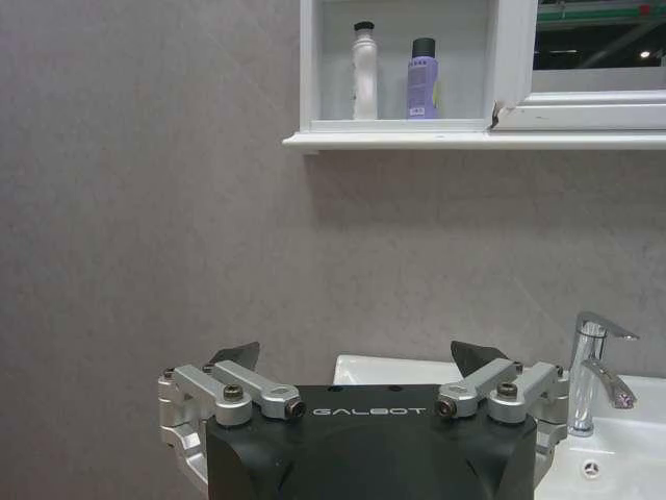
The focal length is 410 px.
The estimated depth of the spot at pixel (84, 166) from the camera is 792 mm.
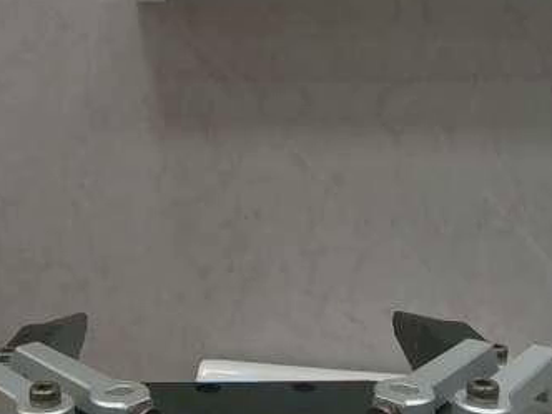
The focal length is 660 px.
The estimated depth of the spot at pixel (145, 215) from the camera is 661 mm.
